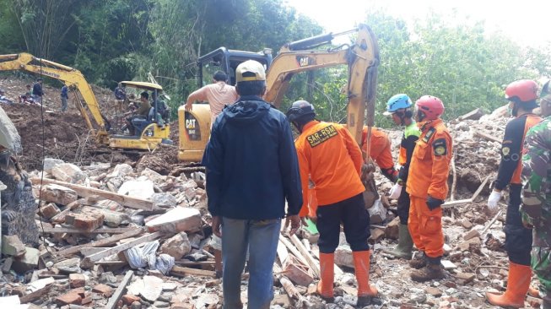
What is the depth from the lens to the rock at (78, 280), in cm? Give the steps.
Opposite edges: (68, 280), (86, 280)
True size across the line of sight: about 16.0 cm
Apparent size = 86 - 68 = 18 px
Focal length: about 450 px
Distance from the camera = focal length * true size / apparent size = 450 * 16.0 / 18 = 400.0 cm
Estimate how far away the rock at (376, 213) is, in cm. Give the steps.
Opposite edges: (377, 199), (377, 224)
True size across the line of sight: about 36.0 cm
Apparent size = 224 - 199 = 25 px
Distance from the camera = focal length * true size / apparent size = 450 * 36.0 / 25 = 648.0 cm
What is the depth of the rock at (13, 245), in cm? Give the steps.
Opposite edges: (1, 246), (25, 246)
True size across the line of sight: about 22.5 cm
Apparent size = 25 - 1 = 24 px
Distance from the camera = focal length * true size / apparent size = 450 * 22.5 / 24 = 421.9 cm
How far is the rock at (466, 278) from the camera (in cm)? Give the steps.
Opposite edges: (455, 277), (475, 277)
True size across the line of sight: about 21.7 cm
Apparent size = 475 - 455 = 20 px
Distance from the camera = focal length * true size / apparent size = 450 * 21.7 / 20 = 488.2 cm
